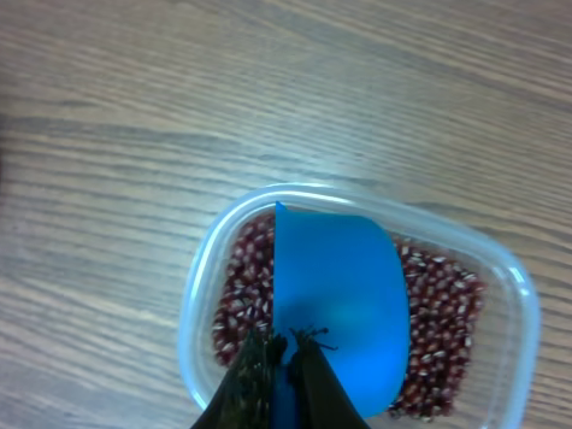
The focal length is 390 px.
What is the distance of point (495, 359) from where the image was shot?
21.0cm

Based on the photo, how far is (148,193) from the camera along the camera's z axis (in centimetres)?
24.9

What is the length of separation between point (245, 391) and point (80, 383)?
228 mm

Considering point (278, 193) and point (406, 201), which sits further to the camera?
point (406, 201)

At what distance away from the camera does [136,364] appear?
0.24 meters

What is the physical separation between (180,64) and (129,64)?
0.108 ft

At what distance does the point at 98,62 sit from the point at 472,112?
24.6cm

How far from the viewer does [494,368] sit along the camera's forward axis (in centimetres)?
22.1

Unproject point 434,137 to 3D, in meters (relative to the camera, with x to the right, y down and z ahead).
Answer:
(0.095, -0.049, 0.249)

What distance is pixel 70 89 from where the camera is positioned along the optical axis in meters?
0.25

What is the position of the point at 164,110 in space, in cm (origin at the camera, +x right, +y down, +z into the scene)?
(-7.8, -6.7, 25.2)

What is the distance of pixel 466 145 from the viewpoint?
249 mm

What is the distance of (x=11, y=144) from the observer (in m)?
0.25

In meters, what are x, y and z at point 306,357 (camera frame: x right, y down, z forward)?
(0.004, 0.029, 0.078)

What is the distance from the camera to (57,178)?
0.25 metres

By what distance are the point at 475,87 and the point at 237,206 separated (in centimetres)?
18.2

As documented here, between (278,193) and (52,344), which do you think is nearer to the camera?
(278,193)

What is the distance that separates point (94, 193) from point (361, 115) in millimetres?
178

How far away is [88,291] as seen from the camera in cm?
24.6

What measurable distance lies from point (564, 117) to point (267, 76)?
7.67 inches
